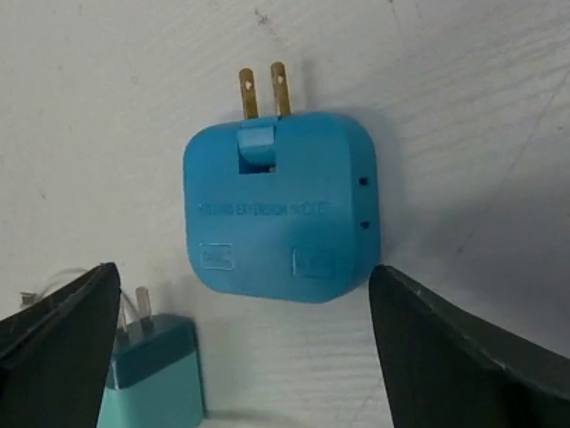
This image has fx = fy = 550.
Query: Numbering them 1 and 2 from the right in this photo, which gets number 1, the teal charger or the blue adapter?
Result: The blue adapter
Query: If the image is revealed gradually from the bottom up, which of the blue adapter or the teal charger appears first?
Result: The teal charger
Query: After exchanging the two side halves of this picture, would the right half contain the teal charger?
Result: Yes
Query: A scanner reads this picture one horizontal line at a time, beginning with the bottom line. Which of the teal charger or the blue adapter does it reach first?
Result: The teal charger
